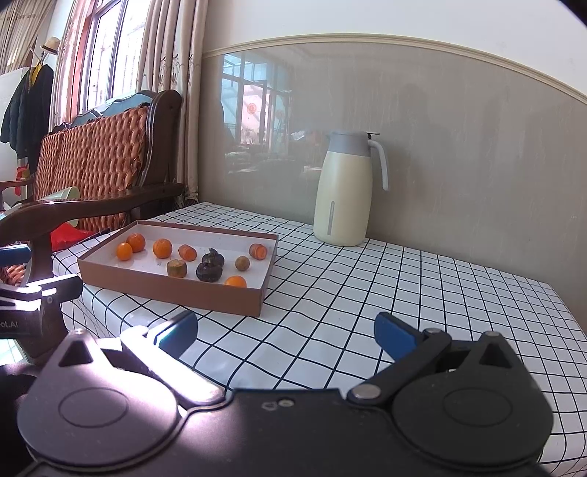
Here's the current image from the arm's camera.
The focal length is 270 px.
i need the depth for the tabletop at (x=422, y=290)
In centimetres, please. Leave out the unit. 47.3
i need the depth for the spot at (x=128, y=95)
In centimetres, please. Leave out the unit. 93.2
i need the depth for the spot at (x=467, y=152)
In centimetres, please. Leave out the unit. 55.0
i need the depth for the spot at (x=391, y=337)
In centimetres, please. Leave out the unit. 11.0
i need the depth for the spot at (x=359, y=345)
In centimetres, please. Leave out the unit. 33.2
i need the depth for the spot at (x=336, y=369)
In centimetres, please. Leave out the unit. 29.2
